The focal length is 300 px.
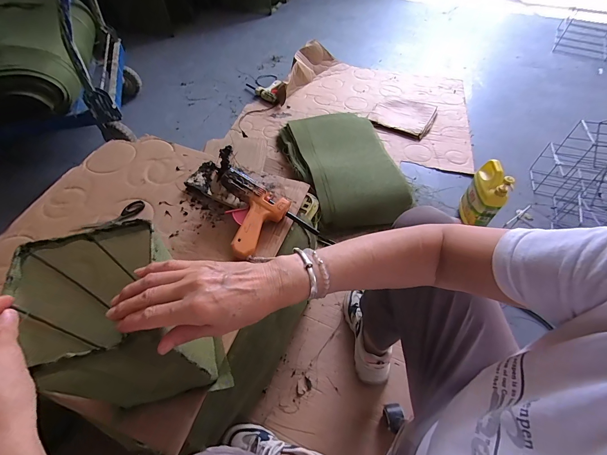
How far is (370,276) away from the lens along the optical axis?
1.137ft

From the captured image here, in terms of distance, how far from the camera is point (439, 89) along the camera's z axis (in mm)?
1601

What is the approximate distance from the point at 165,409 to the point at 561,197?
139.8cm

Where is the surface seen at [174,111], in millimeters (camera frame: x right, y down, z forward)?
(-643, -581, 1503)

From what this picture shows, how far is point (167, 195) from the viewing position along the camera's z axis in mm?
699

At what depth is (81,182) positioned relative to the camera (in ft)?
2.376

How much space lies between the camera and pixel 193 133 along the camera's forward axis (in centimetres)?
144.8

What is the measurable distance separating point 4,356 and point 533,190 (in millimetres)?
1482

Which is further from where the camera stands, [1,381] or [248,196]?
[248,196]

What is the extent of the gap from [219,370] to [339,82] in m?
1.603

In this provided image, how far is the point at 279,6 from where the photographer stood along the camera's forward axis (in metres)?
2.351

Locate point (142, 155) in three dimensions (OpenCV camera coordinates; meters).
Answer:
(-0.416, -0.186, 0.774)

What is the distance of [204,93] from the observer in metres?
1.605

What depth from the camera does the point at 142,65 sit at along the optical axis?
1.685 meters

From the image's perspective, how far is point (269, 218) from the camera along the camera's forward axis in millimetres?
633

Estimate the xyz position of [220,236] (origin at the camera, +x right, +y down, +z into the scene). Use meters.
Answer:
(-0.176, 0.019, 0.636)

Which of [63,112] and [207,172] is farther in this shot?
[63,112]

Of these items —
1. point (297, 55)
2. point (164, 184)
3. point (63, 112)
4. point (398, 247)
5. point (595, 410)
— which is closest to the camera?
point (595, 410)

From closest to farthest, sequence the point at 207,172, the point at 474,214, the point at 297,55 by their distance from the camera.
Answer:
the point at 207,172 < the point at 474,214 < the point at 297,55

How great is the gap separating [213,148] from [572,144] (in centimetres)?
137.3

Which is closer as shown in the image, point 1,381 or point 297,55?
point 1,381

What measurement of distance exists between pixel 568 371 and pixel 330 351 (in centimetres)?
63.6

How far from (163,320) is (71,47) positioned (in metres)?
1.128
